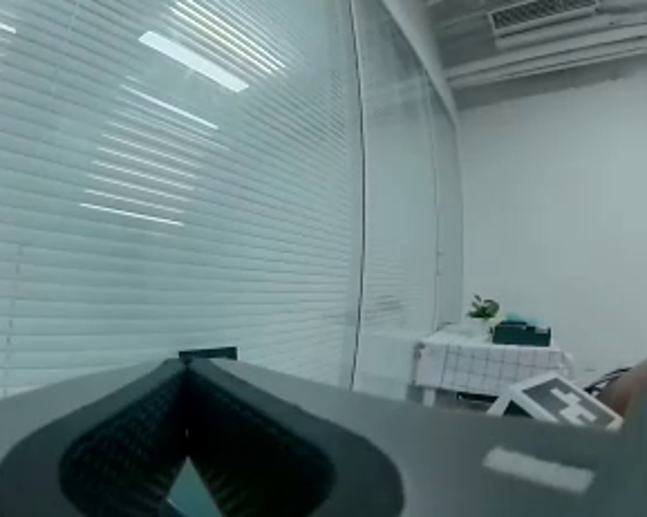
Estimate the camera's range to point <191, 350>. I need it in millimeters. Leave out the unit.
536
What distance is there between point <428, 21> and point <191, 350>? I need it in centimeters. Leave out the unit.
330.1
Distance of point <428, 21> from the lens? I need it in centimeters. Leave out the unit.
267.6
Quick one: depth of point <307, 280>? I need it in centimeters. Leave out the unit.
83.9
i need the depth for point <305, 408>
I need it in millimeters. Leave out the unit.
87
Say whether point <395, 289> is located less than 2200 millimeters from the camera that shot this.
Yes
